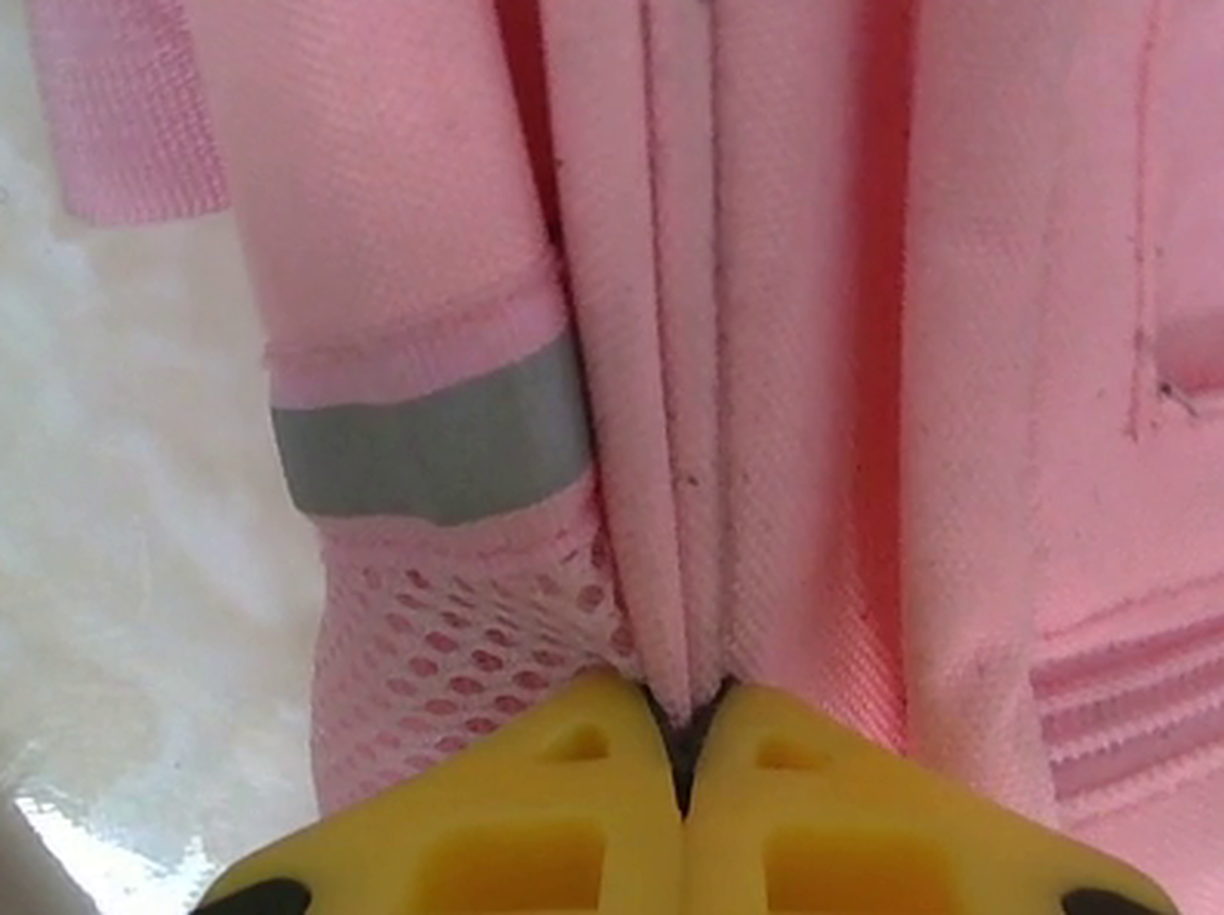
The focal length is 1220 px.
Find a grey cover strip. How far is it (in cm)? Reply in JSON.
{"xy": [501, 442], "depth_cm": 9.4}
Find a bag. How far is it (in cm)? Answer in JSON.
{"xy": [932, 127], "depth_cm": 11.1}
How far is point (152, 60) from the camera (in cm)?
13.5
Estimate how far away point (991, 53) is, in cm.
11.2
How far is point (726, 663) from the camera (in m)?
0.102
